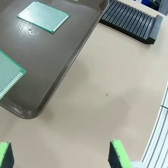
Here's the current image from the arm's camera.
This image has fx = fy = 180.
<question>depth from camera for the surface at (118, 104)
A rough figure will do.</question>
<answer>58 cm</answer>
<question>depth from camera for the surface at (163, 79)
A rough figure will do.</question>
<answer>65 cm</answer>
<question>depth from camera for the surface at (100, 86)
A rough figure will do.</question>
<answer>60 cm</answer>
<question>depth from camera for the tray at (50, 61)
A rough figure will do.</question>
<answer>40 cm</answer>
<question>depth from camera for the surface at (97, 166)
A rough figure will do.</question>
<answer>48 cm</answer>
